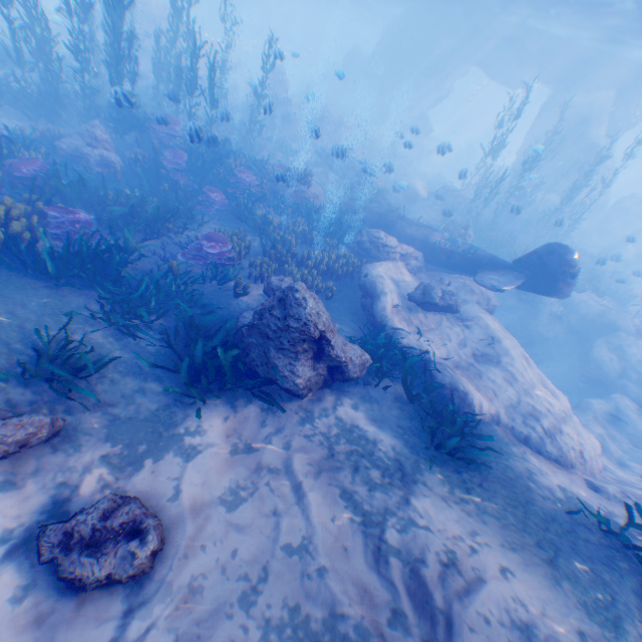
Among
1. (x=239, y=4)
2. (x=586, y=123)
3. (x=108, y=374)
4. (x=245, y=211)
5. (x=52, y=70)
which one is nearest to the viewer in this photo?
(x=108, y=374)

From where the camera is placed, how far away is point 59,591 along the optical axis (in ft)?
11.8

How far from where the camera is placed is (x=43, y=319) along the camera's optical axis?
19.7 feet

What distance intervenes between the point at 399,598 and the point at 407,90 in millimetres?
41277

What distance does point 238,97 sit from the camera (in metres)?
27.2

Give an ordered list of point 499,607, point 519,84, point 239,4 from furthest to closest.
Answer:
point 239,4 → point 519,84 → point 499,607

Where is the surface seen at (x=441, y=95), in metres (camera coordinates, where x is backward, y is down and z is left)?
(-35.56, -24.95, -13.39)

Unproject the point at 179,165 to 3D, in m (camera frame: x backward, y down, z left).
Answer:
(-12.56, -6.10, 5.55)

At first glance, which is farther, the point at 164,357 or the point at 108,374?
the point at 164,357

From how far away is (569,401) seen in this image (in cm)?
1714

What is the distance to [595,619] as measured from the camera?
3623mm

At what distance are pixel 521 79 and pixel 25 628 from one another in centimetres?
4311

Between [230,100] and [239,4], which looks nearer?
[230,100]

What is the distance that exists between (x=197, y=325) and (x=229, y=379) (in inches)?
66.9

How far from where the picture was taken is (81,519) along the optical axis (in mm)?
3857

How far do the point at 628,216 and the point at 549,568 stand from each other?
3400cm

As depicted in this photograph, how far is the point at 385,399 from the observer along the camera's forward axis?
23.8 feet

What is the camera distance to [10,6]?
437 inches

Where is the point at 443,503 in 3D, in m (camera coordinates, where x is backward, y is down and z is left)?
(-4.88, 2.77, -1.87)

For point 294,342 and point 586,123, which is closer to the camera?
point 294,342

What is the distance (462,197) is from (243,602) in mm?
19791

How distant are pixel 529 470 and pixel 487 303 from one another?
7.67 meters

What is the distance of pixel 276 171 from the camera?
14961mm
